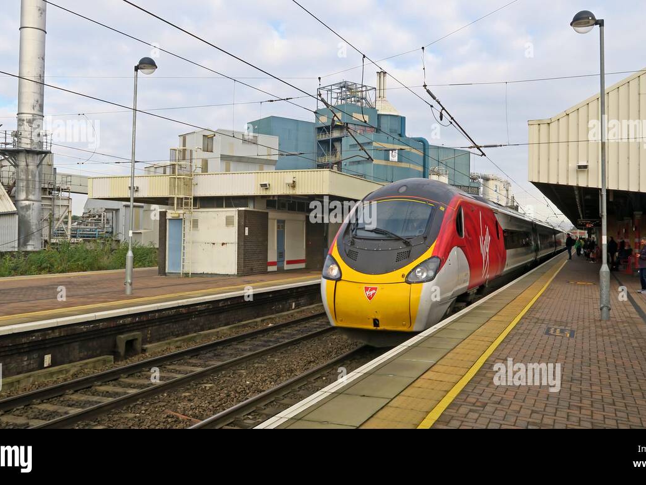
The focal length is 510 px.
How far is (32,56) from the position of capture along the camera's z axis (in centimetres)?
3251

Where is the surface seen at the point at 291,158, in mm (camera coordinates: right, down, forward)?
(-4162, -11246, 68280)

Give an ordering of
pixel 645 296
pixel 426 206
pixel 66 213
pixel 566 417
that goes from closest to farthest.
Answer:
pixel 566 417
pixel 426 206
pixel 645 296
pixel 66 213

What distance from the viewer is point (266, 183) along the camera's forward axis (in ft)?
72.0

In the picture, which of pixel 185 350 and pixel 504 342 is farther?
pixel 185 350

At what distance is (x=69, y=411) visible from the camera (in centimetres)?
765

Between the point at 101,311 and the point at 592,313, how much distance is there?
11395mm

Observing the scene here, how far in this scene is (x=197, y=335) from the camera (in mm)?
13272

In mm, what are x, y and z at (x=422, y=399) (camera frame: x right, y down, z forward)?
(1051, 1657, 5342)

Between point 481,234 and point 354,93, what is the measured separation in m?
58.0

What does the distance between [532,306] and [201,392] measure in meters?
8.34

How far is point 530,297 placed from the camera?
13.9 m

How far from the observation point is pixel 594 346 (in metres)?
8.32

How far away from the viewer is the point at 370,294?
8701mm

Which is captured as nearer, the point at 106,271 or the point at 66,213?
the point at 106,271

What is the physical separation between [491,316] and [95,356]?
8.24m

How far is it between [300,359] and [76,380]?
4.23 meters

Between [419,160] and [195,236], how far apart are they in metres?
54.7

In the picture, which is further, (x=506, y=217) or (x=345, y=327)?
(x=506, y=217)

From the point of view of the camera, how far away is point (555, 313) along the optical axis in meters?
11.8

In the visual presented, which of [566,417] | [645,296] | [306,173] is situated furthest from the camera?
[306,173]

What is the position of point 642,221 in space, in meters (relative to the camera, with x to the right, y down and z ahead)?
(19.20, -1.24, 29.89)

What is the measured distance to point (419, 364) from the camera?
22.3 ft
